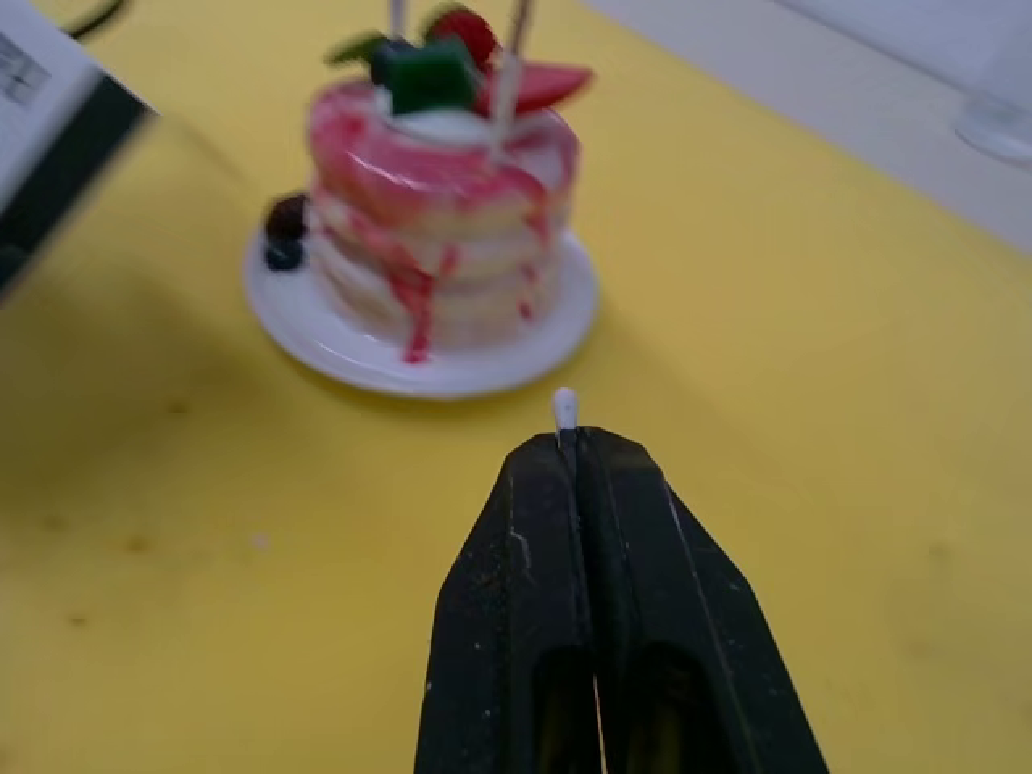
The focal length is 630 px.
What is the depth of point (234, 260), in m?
0.228
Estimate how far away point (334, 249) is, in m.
0.186
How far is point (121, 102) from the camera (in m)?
0.115
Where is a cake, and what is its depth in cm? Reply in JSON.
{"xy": [445, 153], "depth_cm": 16.0}
